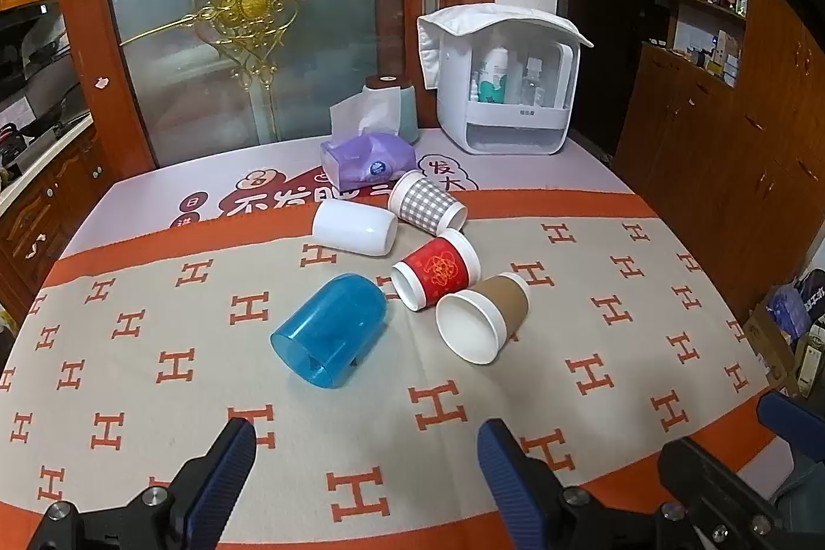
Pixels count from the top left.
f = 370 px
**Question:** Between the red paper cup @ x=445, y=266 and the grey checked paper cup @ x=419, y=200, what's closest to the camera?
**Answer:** The red paper cup

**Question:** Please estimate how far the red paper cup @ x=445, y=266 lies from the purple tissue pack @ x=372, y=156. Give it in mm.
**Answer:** Roughly 298 millimeters

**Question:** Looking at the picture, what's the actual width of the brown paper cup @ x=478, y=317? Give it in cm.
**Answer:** Roughly 6.7 centimeters

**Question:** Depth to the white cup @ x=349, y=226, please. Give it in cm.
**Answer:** Roughly 45.5 centimeters

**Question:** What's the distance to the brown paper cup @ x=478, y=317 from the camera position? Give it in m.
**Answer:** Roughly 0.348 meters

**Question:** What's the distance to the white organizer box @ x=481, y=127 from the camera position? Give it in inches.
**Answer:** Roughly 25.3 inches

